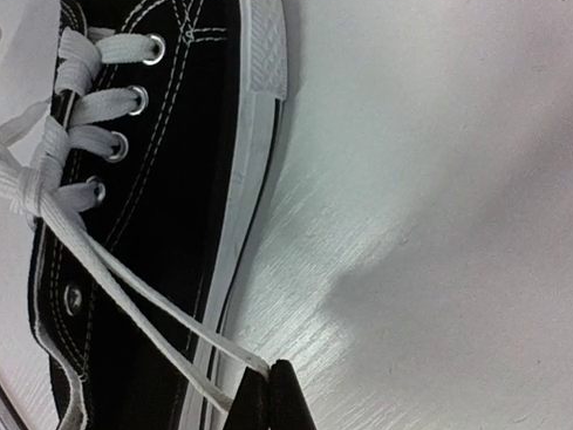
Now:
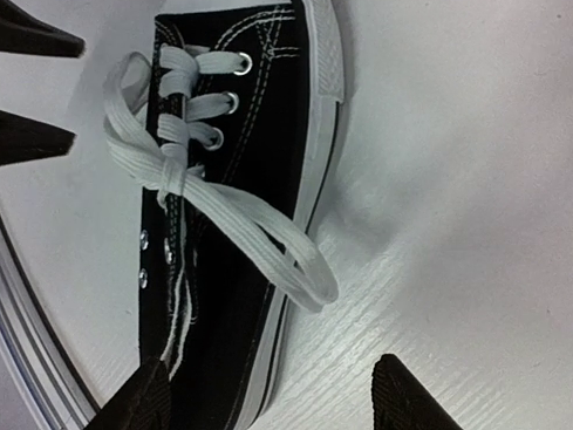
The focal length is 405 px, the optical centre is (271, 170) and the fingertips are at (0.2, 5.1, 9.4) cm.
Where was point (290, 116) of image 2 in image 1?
[210, 119]
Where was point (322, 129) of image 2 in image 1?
[256, 135]
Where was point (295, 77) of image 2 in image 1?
[221, 68]
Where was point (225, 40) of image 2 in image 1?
[133, 19]
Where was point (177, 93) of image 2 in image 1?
[66, 89]
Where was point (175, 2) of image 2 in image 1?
out of view
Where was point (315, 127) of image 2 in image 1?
[246, 132]
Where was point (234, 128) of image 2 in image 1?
[142, 133]
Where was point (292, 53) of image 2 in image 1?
[217, 35]
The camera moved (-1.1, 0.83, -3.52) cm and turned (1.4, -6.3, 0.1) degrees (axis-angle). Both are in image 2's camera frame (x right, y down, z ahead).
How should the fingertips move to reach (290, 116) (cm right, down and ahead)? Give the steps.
In image 1: (210, 119)
Lens distortion: small
With the camera's turn undone = (210, 119) rotated by (-1.4, 6.3, -0.1) degrees = (255, 130)
Parallax in x = 255 − 290 = -35 px
Pixels from centre = 255 − 271 = -16 px
Depth = (focal length × move right − pixels from centre × move ahead) / parallax = (405 × (-1.1) − (-16) × (-3.52)) / (-35) = (-445.5 − 56.32) / (-35) = -501.82 / (-35) = 14.3 cm
Right of the camera = (x − centre x) × depth / focal length = (290 − 271) × 14.3 / 405 = 0.7 cm
Down from the camera = (y − centre y) × depth / focal length = (116 − 170) × 14.3 / 405 = -1.9 cm
Offset = (right, down, depth) − fingertips = (0.7, -1.9, 14.3) − (0.2, 5.1, 9.4) = (0.5, -7.0, 4.9) cm
Would closing now pinch that exact spot? no
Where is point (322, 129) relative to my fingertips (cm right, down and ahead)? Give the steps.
In image 1: (256, 135)
Lens distortion: too large to triangulate
Depth by eye ≈ 14.9 cm
Right of the camera = (x − centre x) × depth / focal length = (322 − 271) × 14.9 / 405 = 1.9 cm
Down from the camera = (y − centre y) × depth / focal length = (129 − 170) × 14.9 / 405 = -1.5 cm
Offset = (right, down, depth) − fingertips = (1.9, -1.5, 14.9) − (0.2, 5.1, 9.4) = (1.7, -6.6, 5.5) cm
Would closing now pinch that exact spot? no
